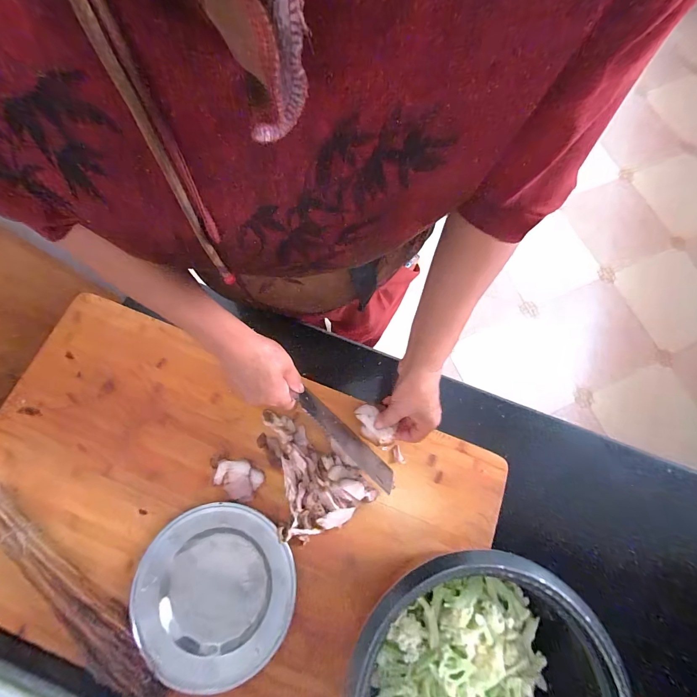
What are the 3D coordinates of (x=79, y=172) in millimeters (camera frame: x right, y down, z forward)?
(-135, -88, 162)

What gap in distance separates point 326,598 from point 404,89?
0.559m

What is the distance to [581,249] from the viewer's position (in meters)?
1.625

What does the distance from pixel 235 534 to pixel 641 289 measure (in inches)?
80.76

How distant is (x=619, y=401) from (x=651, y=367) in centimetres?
26.1

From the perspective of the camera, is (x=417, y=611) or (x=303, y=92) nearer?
(x=303, y=92)

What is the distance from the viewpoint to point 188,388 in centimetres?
51.8

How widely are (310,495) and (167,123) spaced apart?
1.448 ft

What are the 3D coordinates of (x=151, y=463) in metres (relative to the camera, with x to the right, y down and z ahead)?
(-0.291, 0.169, 0.478)

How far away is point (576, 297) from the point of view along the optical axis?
155.2 centimetres

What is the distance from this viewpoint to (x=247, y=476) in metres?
0.477

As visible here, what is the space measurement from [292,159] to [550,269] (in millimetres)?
1812

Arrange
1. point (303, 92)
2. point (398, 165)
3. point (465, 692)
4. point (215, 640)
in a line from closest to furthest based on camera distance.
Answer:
1. point (303, 92)
2. point (398, 165)
3. point (465, 692)
4. point (215, 640)

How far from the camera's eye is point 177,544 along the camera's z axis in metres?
0.449

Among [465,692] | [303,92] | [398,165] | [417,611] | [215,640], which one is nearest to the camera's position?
[303,92]

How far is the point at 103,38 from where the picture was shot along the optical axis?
4.77 inches

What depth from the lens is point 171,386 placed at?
516mm

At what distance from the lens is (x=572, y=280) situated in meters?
1.574

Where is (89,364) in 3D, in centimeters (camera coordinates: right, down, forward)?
(-41.9, 2.6, 52.3)

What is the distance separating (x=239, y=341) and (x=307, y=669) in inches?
18.07

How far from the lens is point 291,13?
0.387 ft

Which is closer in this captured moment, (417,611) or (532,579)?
(532,579)
